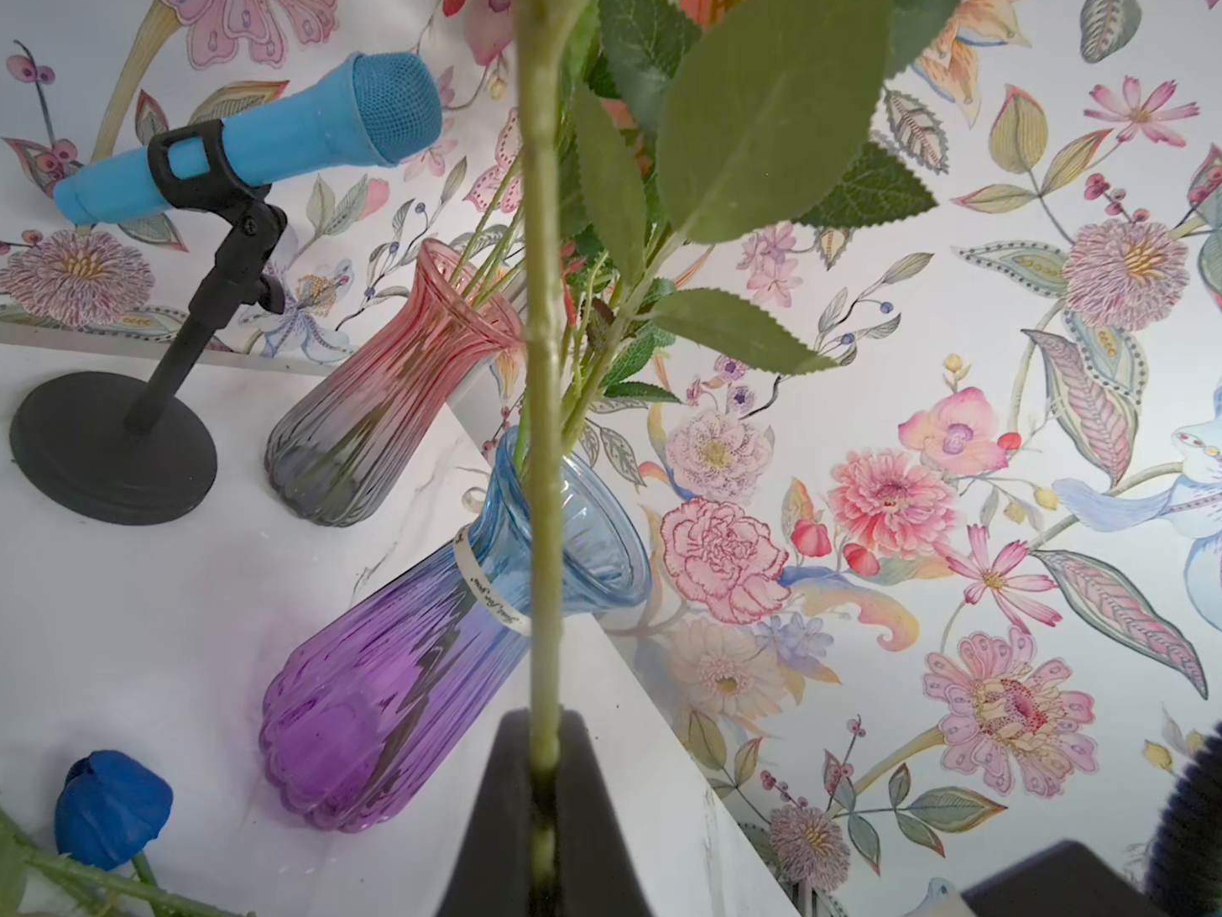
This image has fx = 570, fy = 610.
For the wallpaper to get to the blue bud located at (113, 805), it must be dragged across the image to the left.
The way the blue bud must go, vertically in the frame, to land at the vase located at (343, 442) is up.
direction to move the blue microphone to reach the blue bud, left or right: left
toward the wallpaper, the camera-relative depth direction for the blue microphone: farther
Along the image's vertical axis, the wallpaper is displaced from the blue bud in this direction: up.
